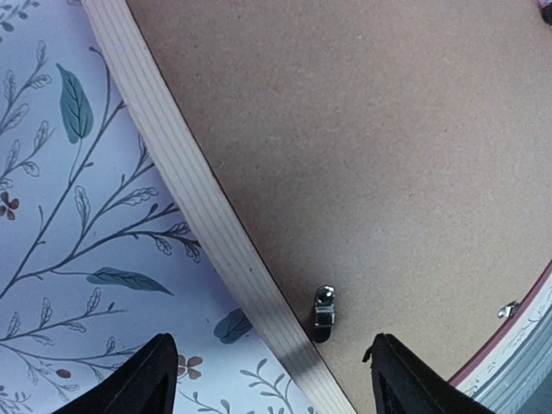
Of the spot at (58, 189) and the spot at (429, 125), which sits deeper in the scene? The spot at (429, 125)
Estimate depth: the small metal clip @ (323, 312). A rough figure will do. 11 cm
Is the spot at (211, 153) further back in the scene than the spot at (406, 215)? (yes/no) No
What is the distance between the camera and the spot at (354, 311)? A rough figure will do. 12 cm
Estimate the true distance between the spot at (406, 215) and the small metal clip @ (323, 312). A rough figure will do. 5 cm
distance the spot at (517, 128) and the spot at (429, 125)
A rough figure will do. 8 cm
